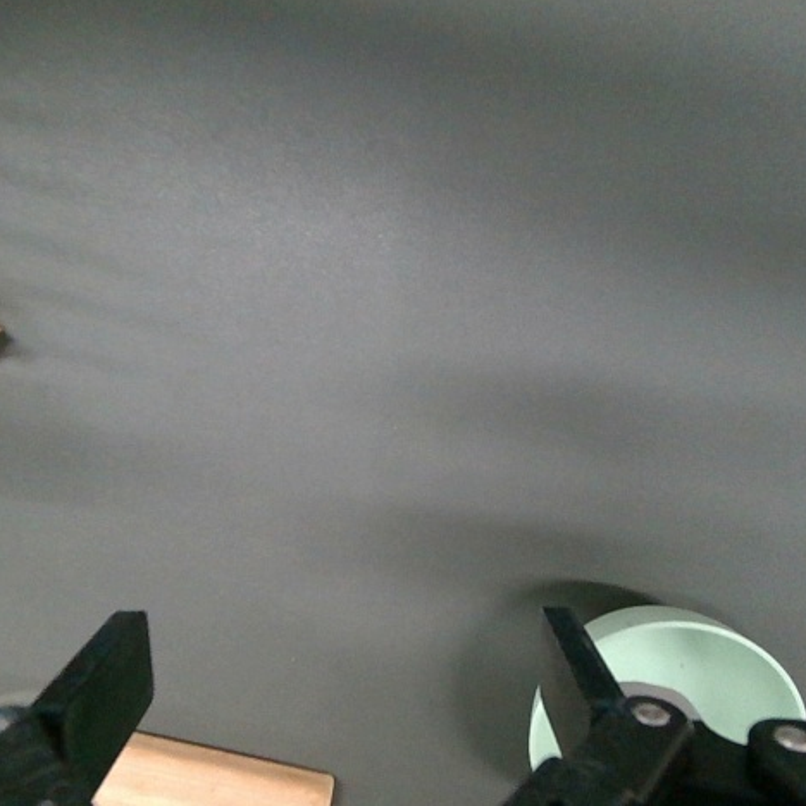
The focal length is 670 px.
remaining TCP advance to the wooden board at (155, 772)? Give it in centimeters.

21.5cm

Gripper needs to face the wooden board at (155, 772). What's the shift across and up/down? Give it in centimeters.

left: 12.9cm / down: 18.0cm

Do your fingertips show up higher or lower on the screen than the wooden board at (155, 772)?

higher

